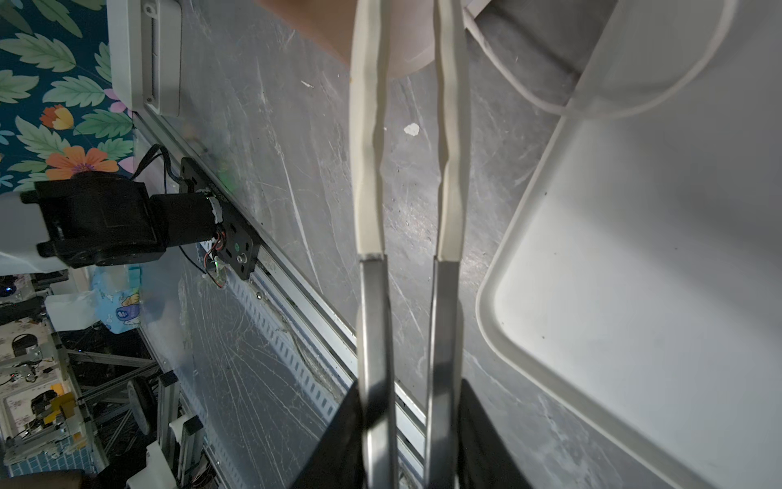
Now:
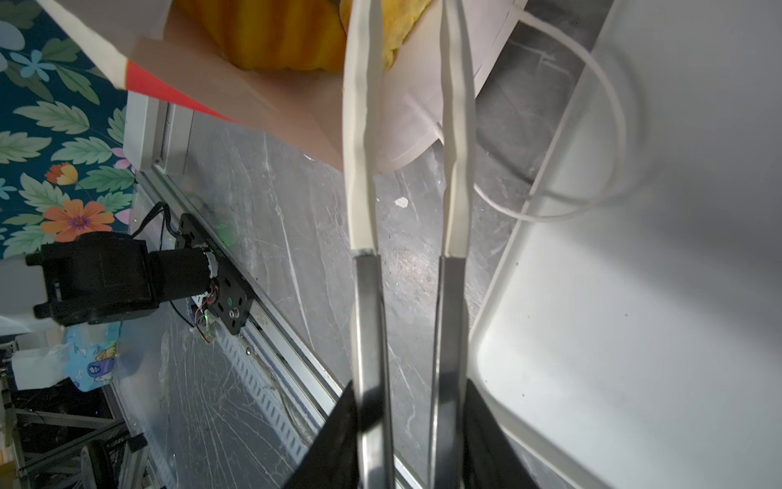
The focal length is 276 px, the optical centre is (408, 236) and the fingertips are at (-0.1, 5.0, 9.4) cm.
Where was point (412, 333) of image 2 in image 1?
[423, 275]
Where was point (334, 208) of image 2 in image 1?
[337, 141]
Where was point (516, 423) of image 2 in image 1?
[534, 365]
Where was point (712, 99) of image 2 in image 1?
out of view
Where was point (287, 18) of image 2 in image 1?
out of view
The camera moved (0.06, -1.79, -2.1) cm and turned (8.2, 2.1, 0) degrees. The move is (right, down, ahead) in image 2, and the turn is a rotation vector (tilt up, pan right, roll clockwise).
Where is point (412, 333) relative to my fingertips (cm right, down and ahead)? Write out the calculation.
Same point in image 1: (423, 275)
Lens distortion: small, but non-square pixels can throw off triangulation
Depth by eye ≈ 24.0 cm
Right of the camera ≈ 0.3 cm
Down from the camera ≈ 7.9 cm
Offset = (right, down, depth) - fingertips = (0.3, 7.9, 24.0) - (-0.1, 5.0, 9.4) = (0.4, 2.9, 14.6) cm
Between the fingers? no
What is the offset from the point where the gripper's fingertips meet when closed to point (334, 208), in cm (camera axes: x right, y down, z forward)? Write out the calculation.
Same point in image 1: (337, 141)
Lens distortion: small, but non-square pixels can throw off triangulation
Depth by eye ≈ 27.8 cm
Right of the camera = (x - centre x) * depth / focal length = (334 - 408) * 27.8 / 276 = -7.5 cm
Down from the camera = (y - centre y) * depth / focal length = (208 - 236) * 27.8 / 276 = -2.8 cm
Offset = (right, down, depth) - fingertips = (-7.5, -2.8, 27.8) - (-0.1, 5.0, 9.4) = (-7.4, -7.8, 18.4) cm
Between the fingers? no
